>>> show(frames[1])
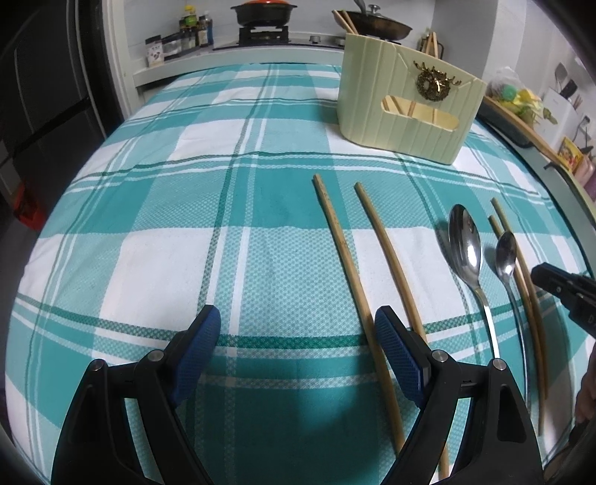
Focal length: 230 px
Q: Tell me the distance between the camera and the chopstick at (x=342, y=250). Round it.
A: 6 inches
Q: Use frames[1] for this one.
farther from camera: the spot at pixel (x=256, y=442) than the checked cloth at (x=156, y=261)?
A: no
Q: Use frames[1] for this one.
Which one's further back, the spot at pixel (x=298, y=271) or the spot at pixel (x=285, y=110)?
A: the spot at pixel (x=285, y=110)
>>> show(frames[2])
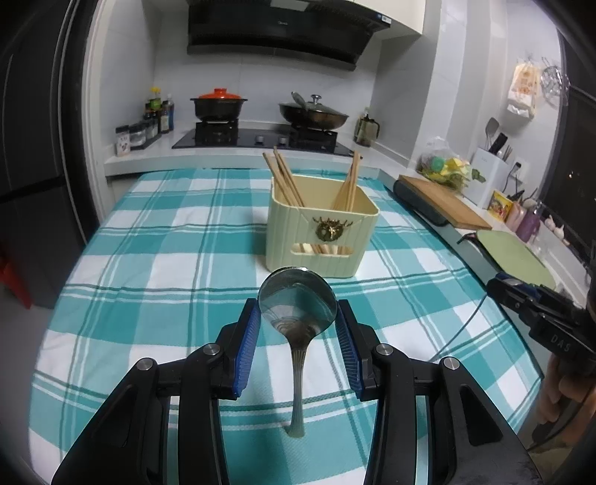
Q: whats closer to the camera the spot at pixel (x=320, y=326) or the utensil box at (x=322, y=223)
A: the spot at pixel (x=320, y=326)
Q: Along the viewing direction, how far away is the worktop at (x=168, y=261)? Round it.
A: 14 inches
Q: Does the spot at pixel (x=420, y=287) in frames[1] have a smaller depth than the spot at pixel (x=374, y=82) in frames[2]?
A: yes
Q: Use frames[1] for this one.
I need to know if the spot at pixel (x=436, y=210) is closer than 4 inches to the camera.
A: no
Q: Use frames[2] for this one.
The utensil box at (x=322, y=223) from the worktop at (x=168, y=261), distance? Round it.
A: 10 inches
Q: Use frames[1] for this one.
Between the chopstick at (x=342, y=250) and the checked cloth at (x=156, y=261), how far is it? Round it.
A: 5 inches
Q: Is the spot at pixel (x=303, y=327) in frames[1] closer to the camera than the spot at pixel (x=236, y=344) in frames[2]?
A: no
